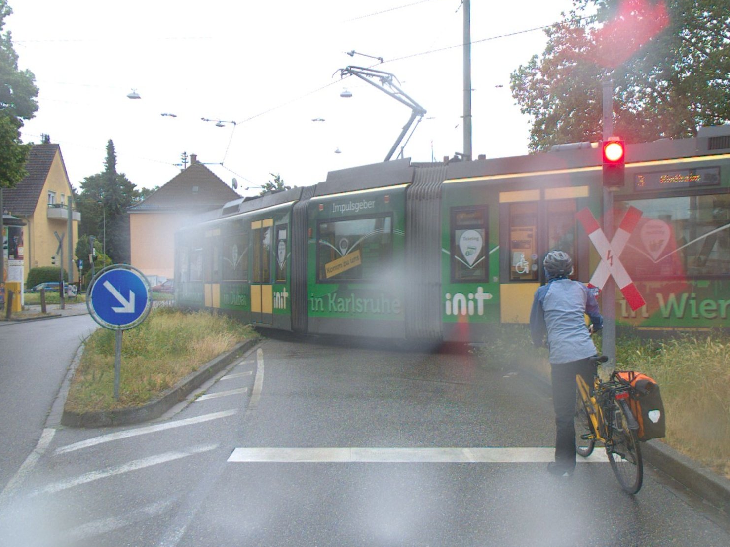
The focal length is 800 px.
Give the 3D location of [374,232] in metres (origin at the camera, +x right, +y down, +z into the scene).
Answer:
(0.18, -0.75, 15.12)

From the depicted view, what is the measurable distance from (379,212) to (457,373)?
4238 millimetres

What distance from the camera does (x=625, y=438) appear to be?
221 inches

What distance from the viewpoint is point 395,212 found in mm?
14728

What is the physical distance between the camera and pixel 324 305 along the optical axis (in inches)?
644

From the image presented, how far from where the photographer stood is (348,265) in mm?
15792

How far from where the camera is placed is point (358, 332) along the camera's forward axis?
15.6m

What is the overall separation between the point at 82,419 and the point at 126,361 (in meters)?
3.12

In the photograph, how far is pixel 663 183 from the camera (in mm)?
11876

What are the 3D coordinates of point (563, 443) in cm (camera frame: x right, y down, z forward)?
(153, 125, 610)

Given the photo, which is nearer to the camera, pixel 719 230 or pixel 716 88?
pixel 719 230

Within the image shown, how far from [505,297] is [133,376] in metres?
6.13

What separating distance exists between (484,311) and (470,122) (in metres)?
13.9

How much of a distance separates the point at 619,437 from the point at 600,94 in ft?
88.5

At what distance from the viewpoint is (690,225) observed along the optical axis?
31.2 ft

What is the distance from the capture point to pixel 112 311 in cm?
867

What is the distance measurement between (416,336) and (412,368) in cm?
231

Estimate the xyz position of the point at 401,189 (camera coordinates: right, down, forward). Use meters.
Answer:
(0.67, -1.48, 14.72)

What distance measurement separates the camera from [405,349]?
49.2 ft

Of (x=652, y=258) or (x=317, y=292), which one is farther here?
(x=317, y=292)

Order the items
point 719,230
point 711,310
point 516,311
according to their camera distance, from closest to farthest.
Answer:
point 719,230, point 711,310, point 516,311

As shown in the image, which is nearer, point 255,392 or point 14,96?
point 255,392

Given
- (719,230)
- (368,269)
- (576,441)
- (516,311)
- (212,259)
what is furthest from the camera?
(368,269)
